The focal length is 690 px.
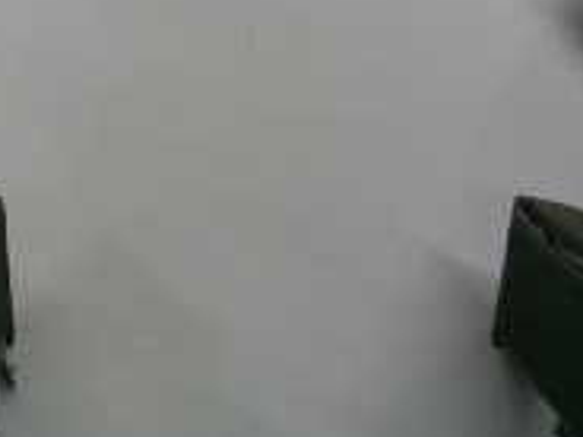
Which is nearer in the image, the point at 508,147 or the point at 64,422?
the point at 64,422

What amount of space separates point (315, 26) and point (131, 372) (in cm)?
7.7

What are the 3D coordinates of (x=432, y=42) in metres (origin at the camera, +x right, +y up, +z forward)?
(0.028, 0.035, 0.142)

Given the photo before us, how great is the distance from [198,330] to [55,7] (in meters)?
0.074

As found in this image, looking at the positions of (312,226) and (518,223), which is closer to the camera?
(518,223)

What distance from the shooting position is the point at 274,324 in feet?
0.366

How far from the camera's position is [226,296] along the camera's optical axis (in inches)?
4.42

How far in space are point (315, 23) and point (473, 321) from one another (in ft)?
0.214

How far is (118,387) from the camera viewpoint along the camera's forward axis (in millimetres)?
104

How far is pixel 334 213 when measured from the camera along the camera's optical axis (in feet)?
0.399

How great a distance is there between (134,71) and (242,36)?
0.023m

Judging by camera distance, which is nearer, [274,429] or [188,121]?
[274,429]

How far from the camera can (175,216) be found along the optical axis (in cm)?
11.7

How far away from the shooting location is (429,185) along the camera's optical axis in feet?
0.416

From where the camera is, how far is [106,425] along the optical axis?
0.101 m

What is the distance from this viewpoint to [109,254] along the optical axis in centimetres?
11.3

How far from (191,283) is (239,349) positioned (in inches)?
0.53

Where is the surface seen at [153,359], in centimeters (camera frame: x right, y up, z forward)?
(-2.2, -2.2, 10.6)

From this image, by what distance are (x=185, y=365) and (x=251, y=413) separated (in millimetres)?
12

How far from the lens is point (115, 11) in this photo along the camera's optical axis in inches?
5.35

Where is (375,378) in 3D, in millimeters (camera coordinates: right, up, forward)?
(13, -25, 110)
